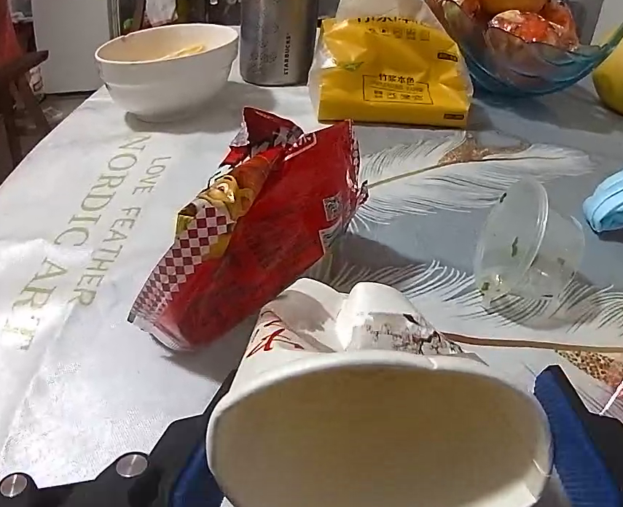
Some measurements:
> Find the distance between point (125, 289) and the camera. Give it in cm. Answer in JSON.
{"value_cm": 19.8}
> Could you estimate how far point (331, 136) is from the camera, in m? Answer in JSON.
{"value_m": 0.169}
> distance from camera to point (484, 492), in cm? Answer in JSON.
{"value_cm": 9.1}
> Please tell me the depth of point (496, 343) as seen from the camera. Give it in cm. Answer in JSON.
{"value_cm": 17.8}
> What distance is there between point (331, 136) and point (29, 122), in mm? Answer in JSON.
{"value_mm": 1969}
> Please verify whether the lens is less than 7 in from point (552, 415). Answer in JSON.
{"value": true}
